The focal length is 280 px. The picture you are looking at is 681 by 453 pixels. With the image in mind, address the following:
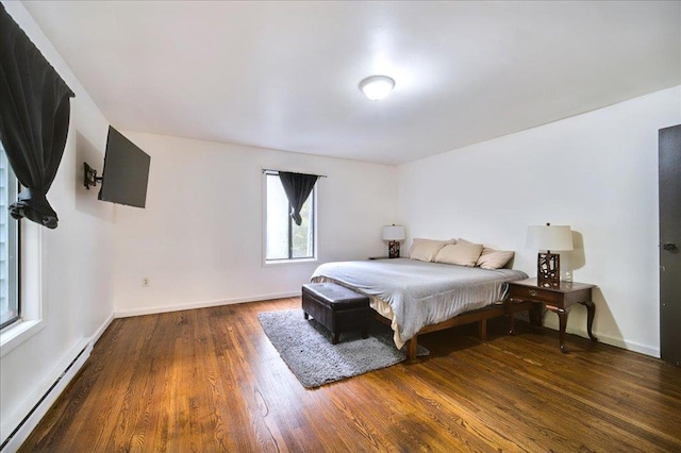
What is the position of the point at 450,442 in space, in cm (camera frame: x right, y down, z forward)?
(60, 118, 155)

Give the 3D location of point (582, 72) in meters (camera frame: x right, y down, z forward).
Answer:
(1.90, -1.21, 2.24)

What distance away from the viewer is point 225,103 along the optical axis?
2.80 metres

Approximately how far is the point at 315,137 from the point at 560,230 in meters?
3.02

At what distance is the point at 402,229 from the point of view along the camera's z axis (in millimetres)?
5293

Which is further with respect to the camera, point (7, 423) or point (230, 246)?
point (230, 246)

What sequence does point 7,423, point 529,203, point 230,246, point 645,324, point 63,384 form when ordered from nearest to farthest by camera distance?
point 7,423, point 63,384, point 645,324, point 529,203, point 230,246

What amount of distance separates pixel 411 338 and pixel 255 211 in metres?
3.01

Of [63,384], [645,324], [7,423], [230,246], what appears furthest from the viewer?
[230,246]

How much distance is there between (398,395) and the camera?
2002 millimetres

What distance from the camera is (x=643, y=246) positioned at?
8.66 ft

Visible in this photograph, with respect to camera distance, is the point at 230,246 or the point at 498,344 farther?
the point at 230,246

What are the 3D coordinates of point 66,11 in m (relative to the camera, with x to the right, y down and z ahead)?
(-1.56, -1.22, 1.62)

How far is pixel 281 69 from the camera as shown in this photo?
2.19 m

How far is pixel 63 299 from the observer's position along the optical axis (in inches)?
83.3

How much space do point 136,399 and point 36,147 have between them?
65.4 inches

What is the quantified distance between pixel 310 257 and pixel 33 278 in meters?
3.49

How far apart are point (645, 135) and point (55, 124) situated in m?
4.65

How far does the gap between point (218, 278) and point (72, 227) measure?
81.0 inches

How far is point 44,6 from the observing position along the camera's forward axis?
1585 millimetres

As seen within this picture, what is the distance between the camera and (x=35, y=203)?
1.50 meters

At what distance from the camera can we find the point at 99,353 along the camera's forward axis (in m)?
2.60

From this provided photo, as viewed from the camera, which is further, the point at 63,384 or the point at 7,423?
the point at 63,384
